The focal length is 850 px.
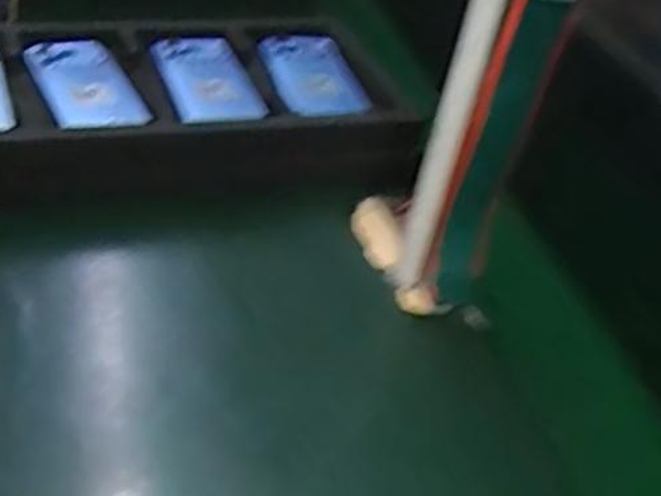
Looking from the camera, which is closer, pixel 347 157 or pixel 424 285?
pixel 424 285

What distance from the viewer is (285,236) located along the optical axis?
2.278 ft

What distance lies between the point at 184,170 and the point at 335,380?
0.781 feet

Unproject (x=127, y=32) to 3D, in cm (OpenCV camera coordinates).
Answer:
(-20.1, -21.5, 81.8)

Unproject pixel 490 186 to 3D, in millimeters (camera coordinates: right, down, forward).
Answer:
(112, -45, 632)

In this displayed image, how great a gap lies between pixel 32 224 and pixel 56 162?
6.8cm

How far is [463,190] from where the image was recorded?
2.060ft

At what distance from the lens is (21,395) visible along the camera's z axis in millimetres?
514

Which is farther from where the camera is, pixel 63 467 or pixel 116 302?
pixel 116 302

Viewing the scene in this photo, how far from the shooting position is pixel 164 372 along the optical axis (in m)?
0.563

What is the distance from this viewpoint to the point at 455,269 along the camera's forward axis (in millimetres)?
658

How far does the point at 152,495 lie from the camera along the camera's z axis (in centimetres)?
49.7

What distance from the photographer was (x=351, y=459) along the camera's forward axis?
0.541 metres

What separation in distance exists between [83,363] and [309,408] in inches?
5.94

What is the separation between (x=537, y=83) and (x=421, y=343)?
0.645 ft

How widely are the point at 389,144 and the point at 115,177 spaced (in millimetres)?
236

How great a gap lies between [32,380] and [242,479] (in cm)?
14.6

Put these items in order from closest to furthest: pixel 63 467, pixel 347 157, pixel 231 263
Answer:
1. pixel 63 467
2. pixel 231 263
3. pixel 347 157

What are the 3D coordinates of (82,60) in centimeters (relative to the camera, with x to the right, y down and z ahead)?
(-23.7, -18.0, 78.3)

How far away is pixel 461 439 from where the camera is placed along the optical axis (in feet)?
1.877

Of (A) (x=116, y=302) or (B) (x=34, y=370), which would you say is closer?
(B) (x=34, y=370)

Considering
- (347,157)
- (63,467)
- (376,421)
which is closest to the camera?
(63,467)

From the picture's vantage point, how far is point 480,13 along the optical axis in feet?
1.857
